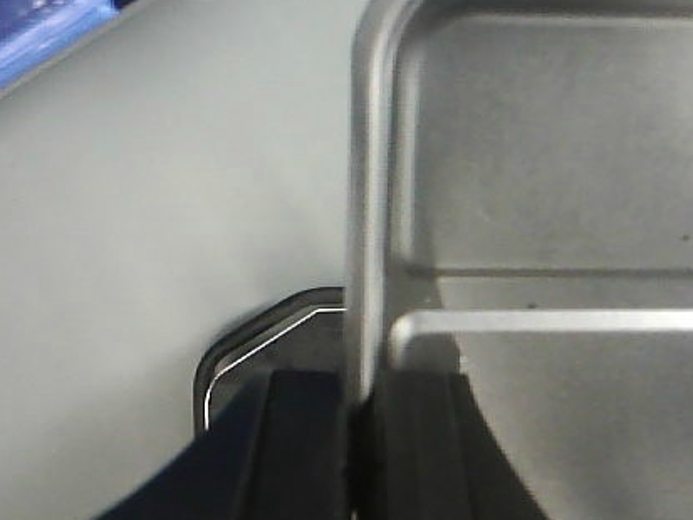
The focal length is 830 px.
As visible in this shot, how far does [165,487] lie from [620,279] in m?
0.081

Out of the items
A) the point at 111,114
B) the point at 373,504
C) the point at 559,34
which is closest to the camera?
the point at 373,504

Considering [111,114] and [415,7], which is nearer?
[415,7]

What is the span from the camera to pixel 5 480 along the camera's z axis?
2.936ft

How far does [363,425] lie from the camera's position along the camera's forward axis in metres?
0.103

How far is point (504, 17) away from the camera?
4.42 inches

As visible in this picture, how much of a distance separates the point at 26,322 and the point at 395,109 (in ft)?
2.803

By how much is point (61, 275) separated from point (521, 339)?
2.723ft

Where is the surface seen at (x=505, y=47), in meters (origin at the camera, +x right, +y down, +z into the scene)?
(0.022, -0.029, 0.114)

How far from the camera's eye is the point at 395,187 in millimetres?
123

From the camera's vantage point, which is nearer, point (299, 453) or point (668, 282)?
point (299, 453)

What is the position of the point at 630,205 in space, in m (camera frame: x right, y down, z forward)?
(0.043, -0.008, 0.125)

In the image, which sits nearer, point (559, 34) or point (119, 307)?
point (559, 34)

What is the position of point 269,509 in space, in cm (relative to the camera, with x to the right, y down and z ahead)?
(-0.8, 2.4, 8.1)

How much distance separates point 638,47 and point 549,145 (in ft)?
0.059

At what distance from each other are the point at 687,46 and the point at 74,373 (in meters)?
0.863

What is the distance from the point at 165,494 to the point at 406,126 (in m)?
0.063

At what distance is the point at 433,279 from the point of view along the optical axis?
0.130 m

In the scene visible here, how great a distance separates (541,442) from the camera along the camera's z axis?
0.462 ft

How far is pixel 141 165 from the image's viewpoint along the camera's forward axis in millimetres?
886

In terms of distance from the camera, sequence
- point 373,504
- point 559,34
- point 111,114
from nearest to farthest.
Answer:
point 373,504 → point 559,34 → point 111,114

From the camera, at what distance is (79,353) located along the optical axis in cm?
89.4

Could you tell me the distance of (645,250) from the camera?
12.9 cm
